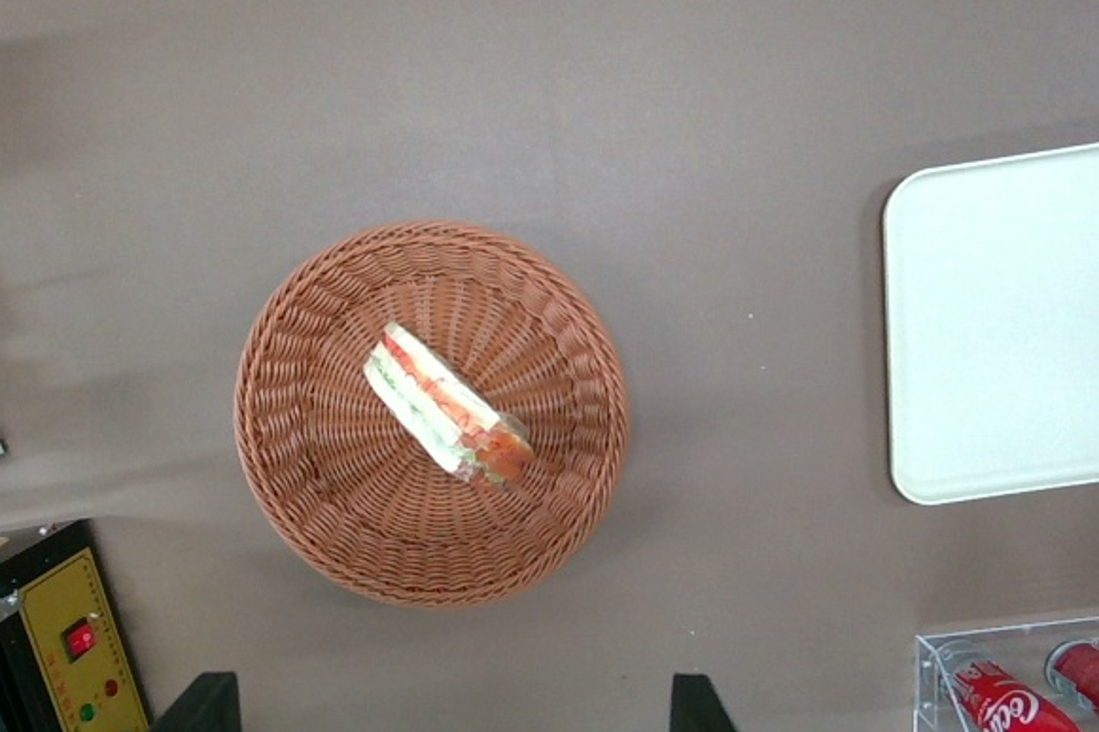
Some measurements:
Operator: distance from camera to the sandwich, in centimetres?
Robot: 48.9 cm
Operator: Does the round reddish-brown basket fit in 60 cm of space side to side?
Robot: Yes
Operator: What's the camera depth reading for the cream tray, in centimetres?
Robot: 57.6 cm
